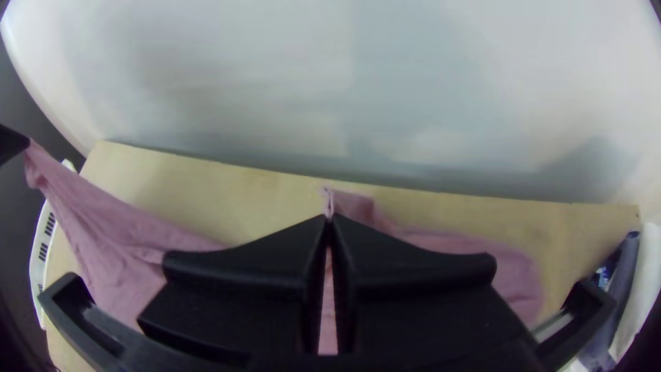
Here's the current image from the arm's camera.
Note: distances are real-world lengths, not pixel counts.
Q: Distance of the spot at pixel <223, 53> relative to the spot at pixel <442, 141>? Tell me briefly.
A: Best guess: 227mm.
Q: For the log: distance between the spot at pixel <476, 246> and the spot at pixel <270, 210>? Tell me briefly.
A: It's about 203mm.
Q: Tell me the distance from the viewpoint to the spot at pixel <476, 246>. Tell me briefly.
A: Maybe 176mm.
Q: Which is nearer in depth, the spot at pixel <431, 18> or the spot at pixel <223, 53>? Tell me briefly.
A: That would be the spot at pixel <431, 18>.
Q: How far is the spot at pixel <431, 18> to the spot at pixel <186, 102>? Tell me briefly.
A: Roughly 273mm.
